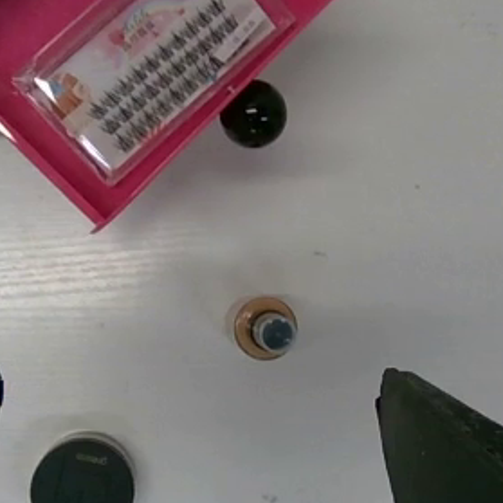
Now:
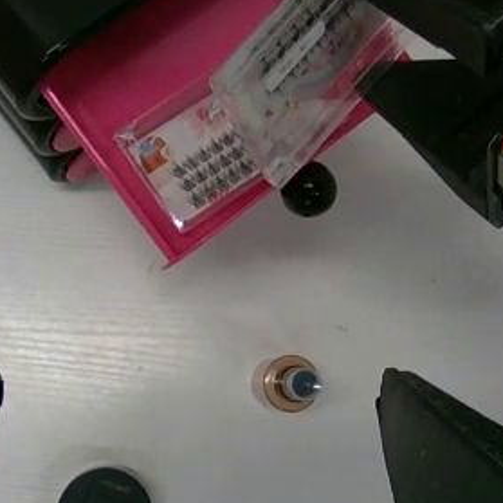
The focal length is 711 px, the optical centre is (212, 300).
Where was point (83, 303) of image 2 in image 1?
[29, 262]
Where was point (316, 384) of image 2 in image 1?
[290, 335]
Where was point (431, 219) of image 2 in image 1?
[409, 116]
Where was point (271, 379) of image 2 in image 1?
[244, 324]
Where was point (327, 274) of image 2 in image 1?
[296, 195]
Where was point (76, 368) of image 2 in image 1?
[32, 335]
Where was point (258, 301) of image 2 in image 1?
[223, 235]
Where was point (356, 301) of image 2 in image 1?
[331, 221]
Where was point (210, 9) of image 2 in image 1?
out of view
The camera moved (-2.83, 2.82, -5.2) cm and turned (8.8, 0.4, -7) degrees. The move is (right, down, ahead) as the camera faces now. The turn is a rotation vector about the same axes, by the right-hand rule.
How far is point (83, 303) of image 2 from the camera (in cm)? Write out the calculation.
Match in image 1: (29, 262)
Lens distortion: small
Without the rotation = (29, 262) rotated by (-8.8, -0.4, 7) degrees = (23, 349)
Shift in x = 23 − 83 = -60 px
Pixels from centre = 23 − 212 = -189 px
Depth = (focal length × move right − pixels from centre × move ahead) ÷ shift = (711 × (-2.83) − (-189) × (-5.2)) ÷ (-60) = (-2012.13 − 982.8) ÷ (-60) = -2994.93 ÷ (-60) = 49.9 cm
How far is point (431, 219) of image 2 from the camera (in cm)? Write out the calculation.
Match in image 1: (409, 116)
Lens distortion: small
Without the rotation = (409, 116) rotated by (-8.8, -0.4, 7) degrees = (413, 253)
Shift in y = 253 − 219 = 34 px
Pixels from centre = 253 − 300 = -47 px
Depth = (focal length × move down − pixels from centre × move ahead) ÷ shift = (711 × 2.82 − (-47) × (-5.2)) ÷ 34 = (2005.02 − 244.4) ÷ 34 = 1760.62 ÷ 34 = 51.8 cm
